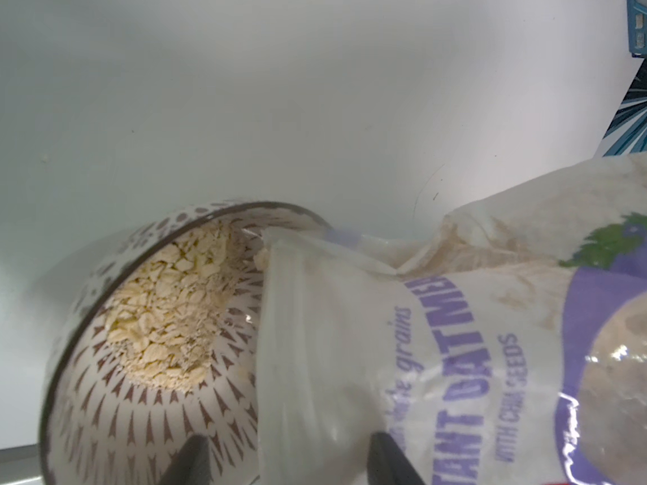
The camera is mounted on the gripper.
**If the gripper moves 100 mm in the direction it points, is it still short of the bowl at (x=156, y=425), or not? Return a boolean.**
false

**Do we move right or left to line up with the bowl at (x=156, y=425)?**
left

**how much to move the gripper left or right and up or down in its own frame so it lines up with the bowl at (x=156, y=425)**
left by 53 mm, down by 45 mm

